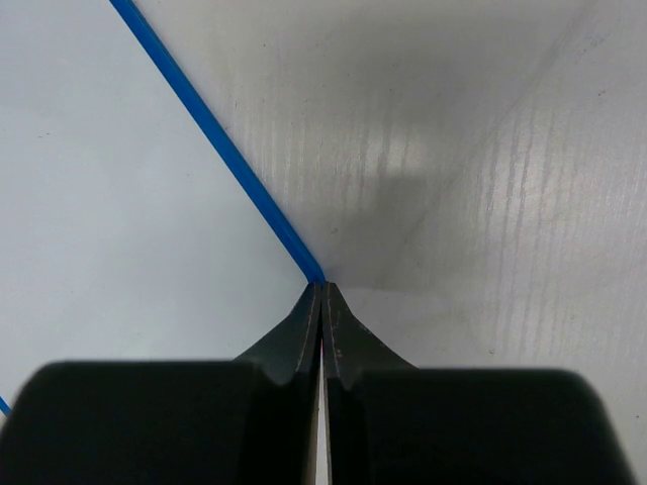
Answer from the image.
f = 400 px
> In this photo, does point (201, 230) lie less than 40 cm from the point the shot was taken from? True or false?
true
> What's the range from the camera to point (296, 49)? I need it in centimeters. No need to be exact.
14 cm
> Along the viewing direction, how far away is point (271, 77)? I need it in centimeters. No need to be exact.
14 cm
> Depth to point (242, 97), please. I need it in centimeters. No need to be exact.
15 cm
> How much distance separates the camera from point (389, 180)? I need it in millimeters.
141 mm
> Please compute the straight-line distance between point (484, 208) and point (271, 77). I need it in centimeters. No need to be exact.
9 cm
